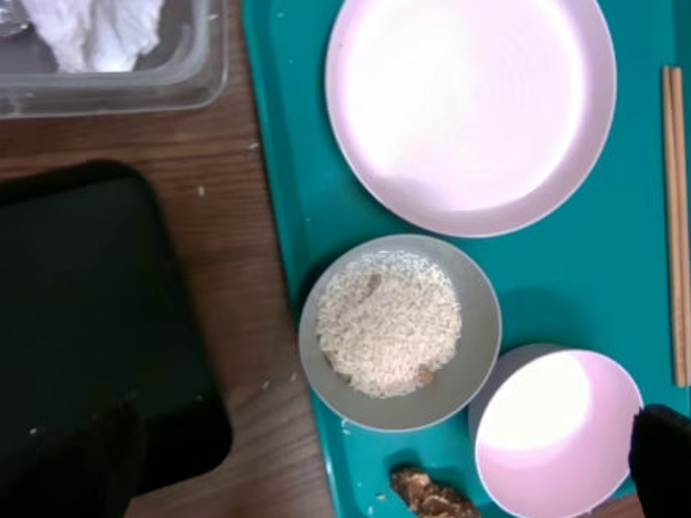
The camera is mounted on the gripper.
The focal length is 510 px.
gripper tip distance to the teal tray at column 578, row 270 ... 12.0 inches.
